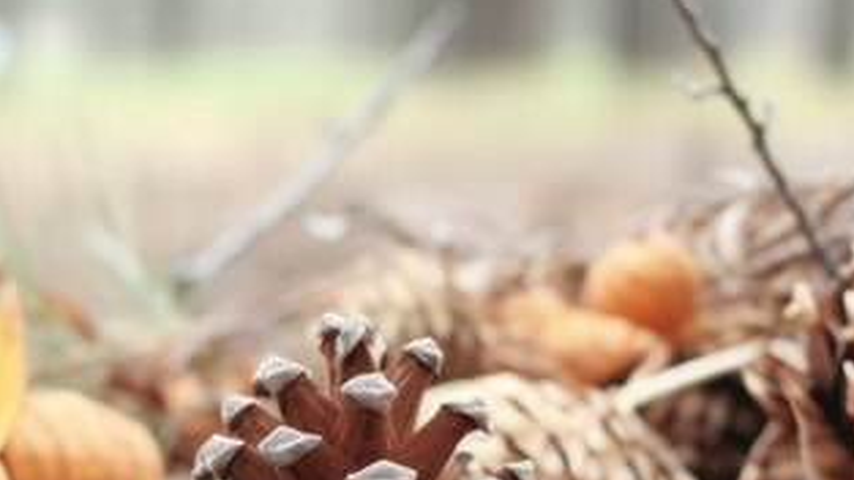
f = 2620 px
Find which of point (25, 418) and the thin stick near (323, 156) lies farther from the camera.
Answer: thin stick near (323, 156)
So how far away from us is point (399, 301) in this picture (centimeters)? Just the number.
Answer: 55.8
Estimate the true distance between point (667, 410) and the thin stick near (323, 156). Report lengths in centimeters. Just the number.
Answer: 14.2
Report the depth value at point (667, 410). Report lengths in centimeters. Just the number.
Answer: 55.3
How much distance separates the camera from point (80, 361) (centimeters)? Just the number.
Answer: 61.5
Measure how far point (25, 418) and point (80, 361) are from each other. Report lengths in centimeters. Just the number.
Answer: 9.9
